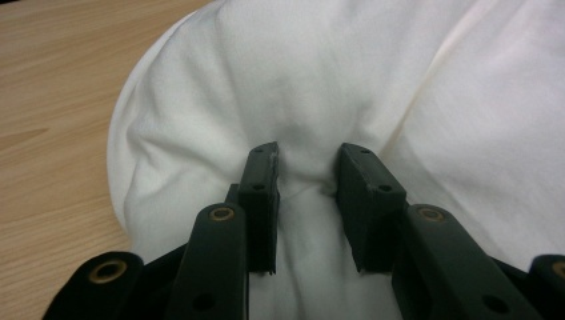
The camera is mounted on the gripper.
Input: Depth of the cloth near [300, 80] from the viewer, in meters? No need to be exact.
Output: 0.11
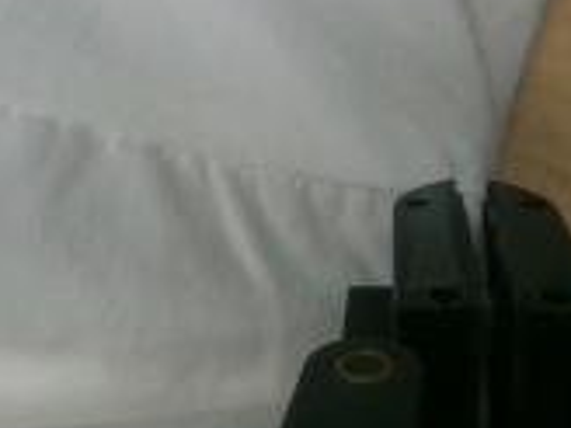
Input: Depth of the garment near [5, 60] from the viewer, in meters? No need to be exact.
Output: 0.15
